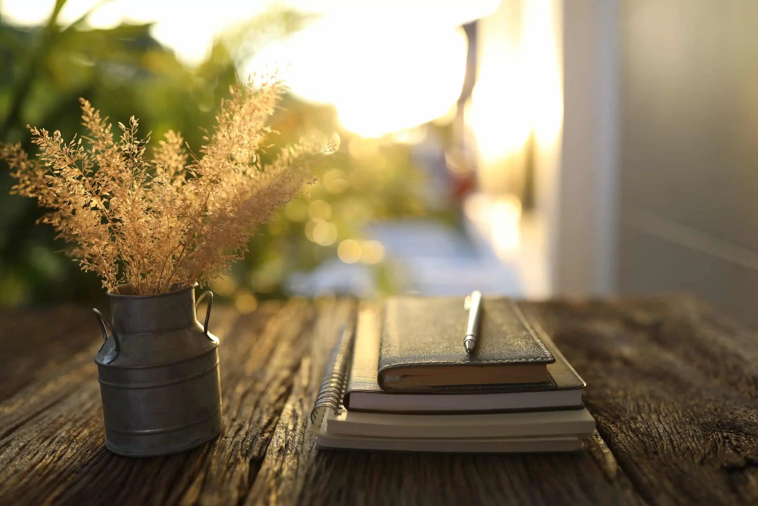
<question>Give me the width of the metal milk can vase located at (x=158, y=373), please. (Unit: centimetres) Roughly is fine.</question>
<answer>7 cm, roughly.</answer>
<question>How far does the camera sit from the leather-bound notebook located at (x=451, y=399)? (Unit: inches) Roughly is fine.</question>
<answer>18 in.</answer>
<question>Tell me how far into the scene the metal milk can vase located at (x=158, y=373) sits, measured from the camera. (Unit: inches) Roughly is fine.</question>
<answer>The camera is 18 in from the metal milk can vase located at (x=158, y=373).</answer>
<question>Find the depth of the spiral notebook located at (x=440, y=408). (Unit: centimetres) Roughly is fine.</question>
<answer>Close to 47 cm.</answer>
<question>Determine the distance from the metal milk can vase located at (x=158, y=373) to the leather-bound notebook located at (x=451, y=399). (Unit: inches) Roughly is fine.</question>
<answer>About 6 in.</answer>
